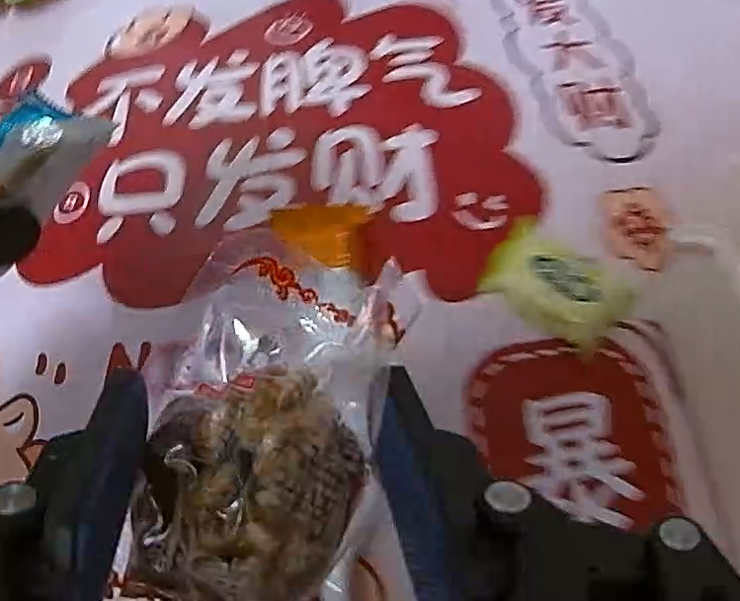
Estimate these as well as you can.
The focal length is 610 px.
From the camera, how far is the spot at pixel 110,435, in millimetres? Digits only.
93
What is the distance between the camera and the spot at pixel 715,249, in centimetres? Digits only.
28.7
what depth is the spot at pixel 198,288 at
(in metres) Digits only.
0.305
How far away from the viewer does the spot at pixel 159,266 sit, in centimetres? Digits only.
31.5
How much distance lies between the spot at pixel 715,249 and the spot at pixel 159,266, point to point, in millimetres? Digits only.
304
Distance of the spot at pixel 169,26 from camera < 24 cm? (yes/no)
no
